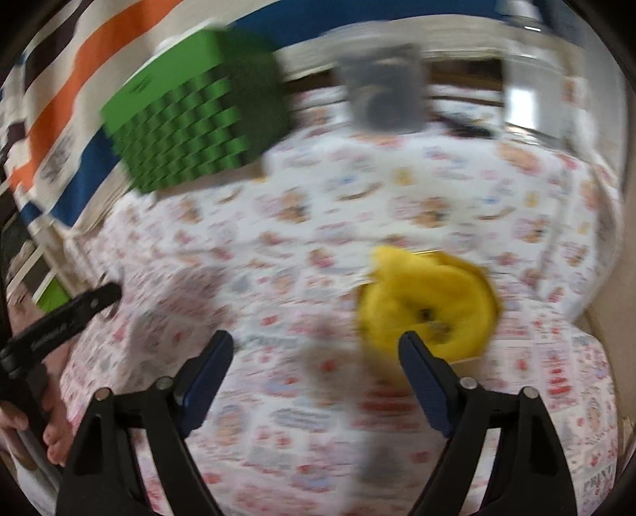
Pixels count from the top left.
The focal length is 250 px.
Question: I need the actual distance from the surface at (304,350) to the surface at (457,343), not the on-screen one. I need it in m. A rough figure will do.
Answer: Best guess: 0.13 m.

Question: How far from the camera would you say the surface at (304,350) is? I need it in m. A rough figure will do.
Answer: The surface at (304,350) sits about 0.21 m away.

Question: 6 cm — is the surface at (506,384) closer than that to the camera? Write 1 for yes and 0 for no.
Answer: 0

